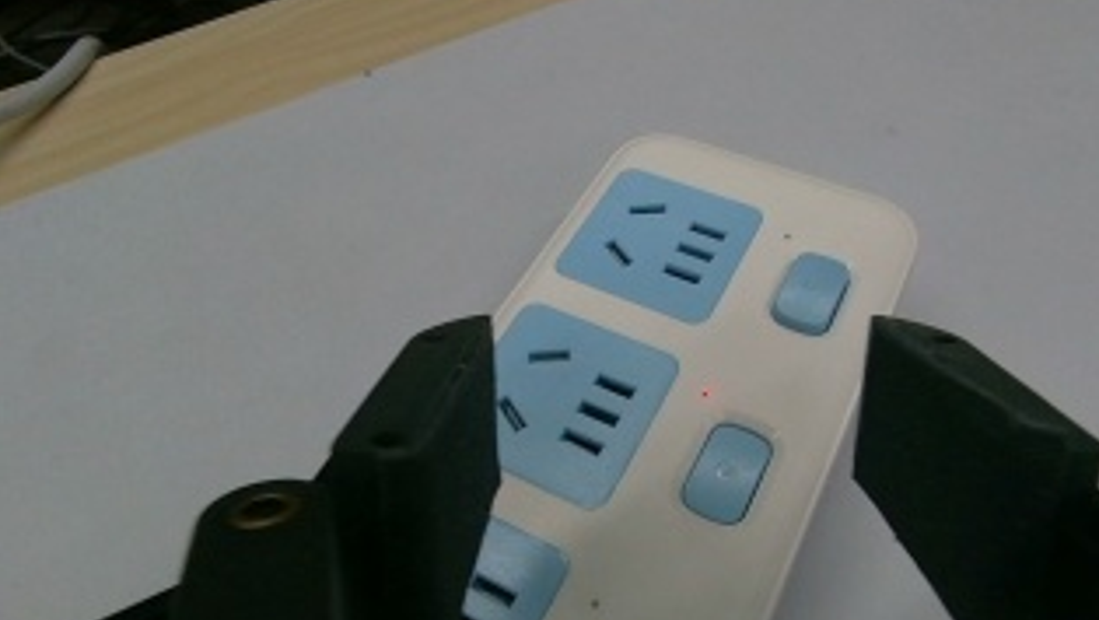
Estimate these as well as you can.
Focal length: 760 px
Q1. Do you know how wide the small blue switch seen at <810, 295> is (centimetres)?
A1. 1.1 centimetres

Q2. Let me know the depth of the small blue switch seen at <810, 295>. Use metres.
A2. 0.146 metres

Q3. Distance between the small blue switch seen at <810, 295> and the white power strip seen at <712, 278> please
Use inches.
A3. 0.8 inches

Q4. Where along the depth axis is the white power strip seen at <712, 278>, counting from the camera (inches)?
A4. 6.0 inches

